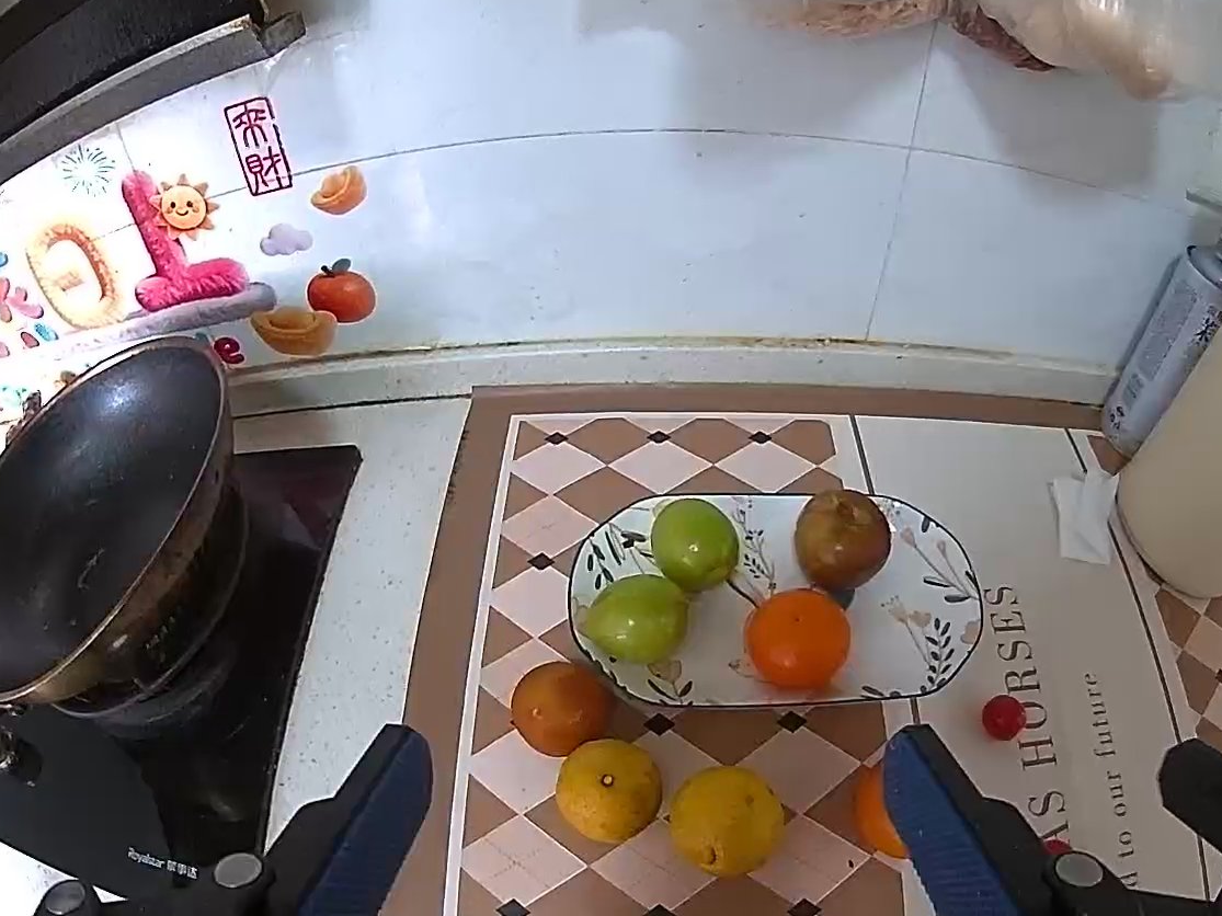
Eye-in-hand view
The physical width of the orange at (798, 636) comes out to 6.2 cm.
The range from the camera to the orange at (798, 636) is 37.8 cm.
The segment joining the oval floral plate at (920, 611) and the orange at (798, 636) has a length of 11.7 cm.
